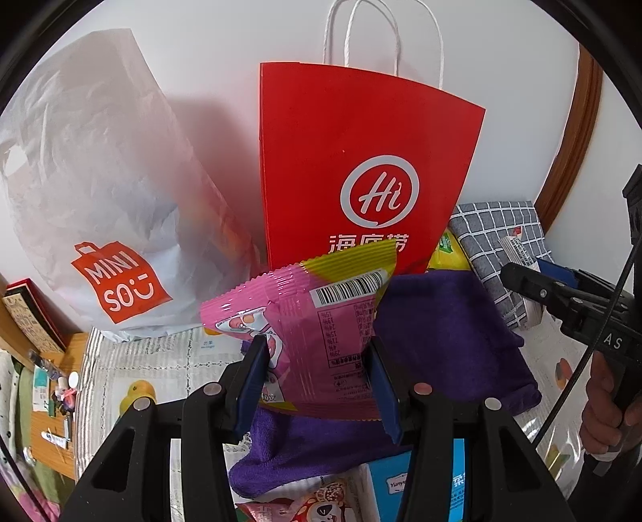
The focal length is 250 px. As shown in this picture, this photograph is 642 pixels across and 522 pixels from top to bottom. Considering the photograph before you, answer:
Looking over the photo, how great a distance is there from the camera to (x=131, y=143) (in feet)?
0.35

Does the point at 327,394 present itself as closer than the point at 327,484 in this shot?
Yes

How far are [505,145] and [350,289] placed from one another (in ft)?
1.55

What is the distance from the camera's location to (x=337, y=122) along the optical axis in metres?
0.17

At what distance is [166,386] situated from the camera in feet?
0.72

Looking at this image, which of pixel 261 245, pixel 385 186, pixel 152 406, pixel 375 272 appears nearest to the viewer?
pixel 152 406

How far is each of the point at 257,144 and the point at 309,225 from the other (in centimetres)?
12.6

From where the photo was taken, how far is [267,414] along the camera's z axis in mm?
185

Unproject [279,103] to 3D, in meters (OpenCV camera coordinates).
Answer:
(-0.027, -0.128, 0.147)

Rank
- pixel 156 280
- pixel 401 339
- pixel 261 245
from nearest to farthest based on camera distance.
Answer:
pixel 156 280 < pixel 401 339 < pixel 261 245

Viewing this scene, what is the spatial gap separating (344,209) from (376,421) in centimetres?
21.7

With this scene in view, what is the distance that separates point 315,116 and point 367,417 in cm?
20.4

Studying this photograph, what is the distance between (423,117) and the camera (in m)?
0.17

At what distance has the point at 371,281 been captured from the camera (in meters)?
0.11

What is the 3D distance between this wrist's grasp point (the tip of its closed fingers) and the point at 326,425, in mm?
136

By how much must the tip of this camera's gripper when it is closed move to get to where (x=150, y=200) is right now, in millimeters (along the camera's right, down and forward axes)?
(-117, -90, 9)

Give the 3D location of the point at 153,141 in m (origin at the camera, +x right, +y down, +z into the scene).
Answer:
(-0.117, -0.098, 0.128)

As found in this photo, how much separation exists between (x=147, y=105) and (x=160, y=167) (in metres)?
0.05

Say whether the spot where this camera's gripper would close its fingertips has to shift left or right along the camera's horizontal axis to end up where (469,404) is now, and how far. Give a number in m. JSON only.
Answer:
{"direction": "right", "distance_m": 0.053}

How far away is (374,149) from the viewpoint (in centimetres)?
19.0

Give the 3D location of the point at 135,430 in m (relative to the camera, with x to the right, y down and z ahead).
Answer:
(-0.054, 0.045, 0.048)

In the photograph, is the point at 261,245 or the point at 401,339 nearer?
the point at 401,339

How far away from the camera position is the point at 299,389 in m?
0.10

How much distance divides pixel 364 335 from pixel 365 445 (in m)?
0.17

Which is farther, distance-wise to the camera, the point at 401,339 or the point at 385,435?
the point at 401,339

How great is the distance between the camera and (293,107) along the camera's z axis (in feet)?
0.50

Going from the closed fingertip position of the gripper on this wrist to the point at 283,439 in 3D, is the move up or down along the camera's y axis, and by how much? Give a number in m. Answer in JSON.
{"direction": "down", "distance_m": 0.108}
